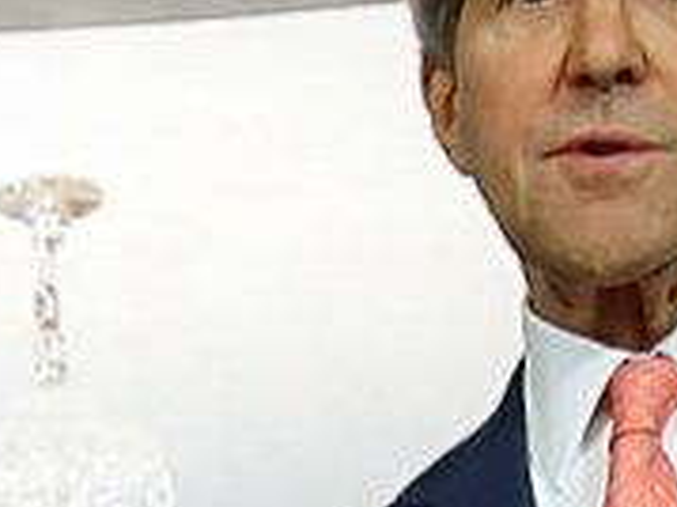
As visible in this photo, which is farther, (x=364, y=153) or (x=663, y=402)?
(x=364, y=153)

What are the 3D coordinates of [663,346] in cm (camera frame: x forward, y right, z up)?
(273, 20, -6)

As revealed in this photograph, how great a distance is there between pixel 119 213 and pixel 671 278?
10369 millimetres

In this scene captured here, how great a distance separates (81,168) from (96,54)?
2.56ft

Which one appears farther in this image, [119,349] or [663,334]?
[119,349]

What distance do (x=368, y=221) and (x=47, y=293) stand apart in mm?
1064

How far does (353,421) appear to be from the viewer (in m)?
14.3

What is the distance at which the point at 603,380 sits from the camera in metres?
2.75

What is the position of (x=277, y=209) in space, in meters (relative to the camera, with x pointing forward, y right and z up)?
(12.83, -0.18, 0.13)

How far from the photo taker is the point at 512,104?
271 cm

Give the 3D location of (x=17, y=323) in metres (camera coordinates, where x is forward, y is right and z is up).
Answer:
(13.95, -1.01, -0.22)

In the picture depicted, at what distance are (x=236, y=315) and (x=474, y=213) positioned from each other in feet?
3.73

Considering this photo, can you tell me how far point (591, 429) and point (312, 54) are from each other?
911 cm

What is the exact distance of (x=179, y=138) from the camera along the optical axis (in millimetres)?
12565

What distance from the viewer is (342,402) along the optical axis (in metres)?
14.2

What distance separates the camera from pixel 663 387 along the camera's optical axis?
8.93 feet

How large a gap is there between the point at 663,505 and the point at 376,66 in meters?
9.28

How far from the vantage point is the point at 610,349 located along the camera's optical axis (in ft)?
9.05

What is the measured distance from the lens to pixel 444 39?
290cm

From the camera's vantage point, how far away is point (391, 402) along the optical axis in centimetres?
1417

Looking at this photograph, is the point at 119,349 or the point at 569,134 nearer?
the point at 569,134
